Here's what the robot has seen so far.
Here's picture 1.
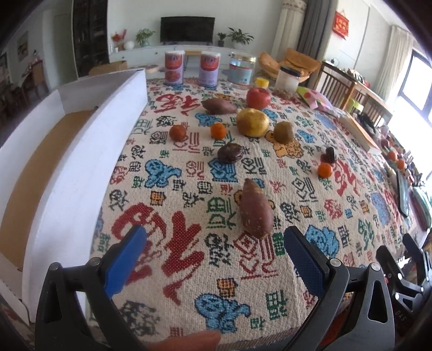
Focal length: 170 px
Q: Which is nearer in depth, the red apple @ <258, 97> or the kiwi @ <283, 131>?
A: the kiwi
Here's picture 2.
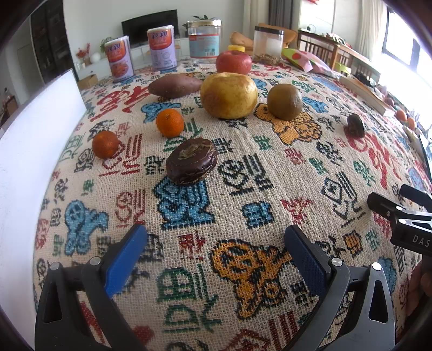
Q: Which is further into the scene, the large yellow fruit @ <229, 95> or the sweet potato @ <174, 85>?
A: the sweet potato
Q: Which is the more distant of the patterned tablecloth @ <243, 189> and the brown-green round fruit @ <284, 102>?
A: the brown-green round fruit
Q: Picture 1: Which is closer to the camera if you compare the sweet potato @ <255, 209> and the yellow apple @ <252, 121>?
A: the sweet potato
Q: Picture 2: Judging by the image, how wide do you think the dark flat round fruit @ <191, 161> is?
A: approximately 4.2 cm
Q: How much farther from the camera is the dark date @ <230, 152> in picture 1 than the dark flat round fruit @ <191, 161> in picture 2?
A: 14.0 cm
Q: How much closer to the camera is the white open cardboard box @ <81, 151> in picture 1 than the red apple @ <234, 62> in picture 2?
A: 9.0 cm
